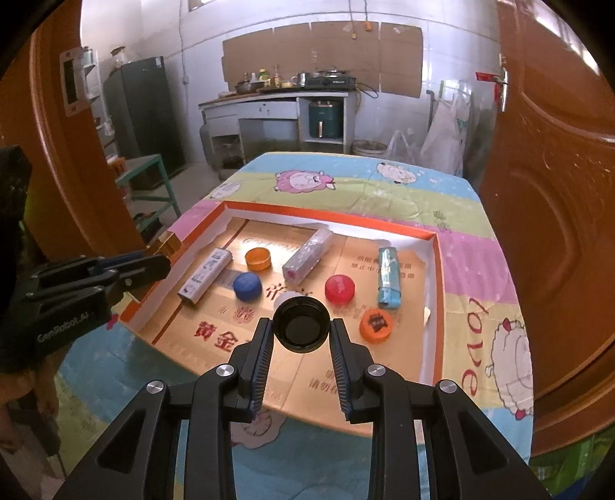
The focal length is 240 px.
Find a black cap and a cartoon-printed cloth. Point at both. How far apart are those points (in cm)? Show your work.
Black cap: at (302, 322), depth ≈ 12.3 cm
Cartoon-printed cloth: at (310, 462), depth ≈ 12.8 cm
Difference in the image plane ≈ 11.3 cm
Depth difference = 12.8 - 12.3 = 0.5 cm
Distance = sqrt(difference in the image plane^2 + depth difference^2) = sqrt(11.3^2 + 0.5^2) = 11.3 cm
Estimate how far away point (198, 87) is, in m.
1.83
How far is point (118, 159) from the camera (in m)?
1.03
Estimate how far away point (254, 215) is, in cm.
33.1
